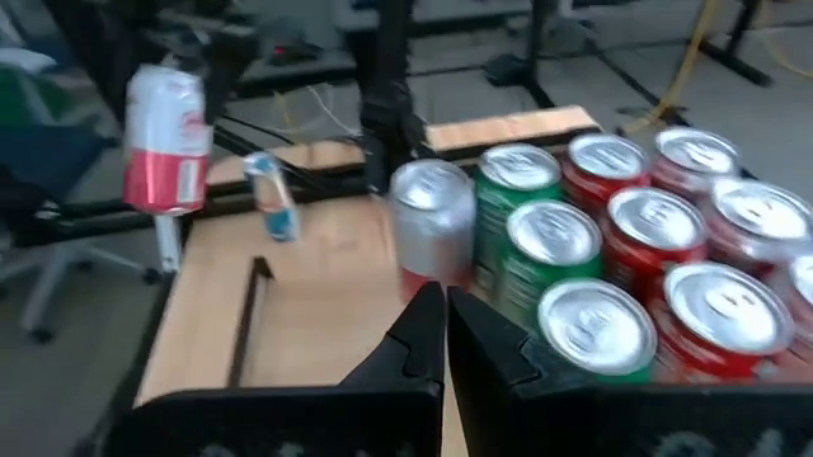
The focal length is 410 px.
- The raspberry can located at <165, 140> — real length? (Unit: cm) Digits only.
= 12.3
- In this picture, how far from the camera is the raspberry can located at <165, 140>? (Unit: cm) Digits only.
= 34.0
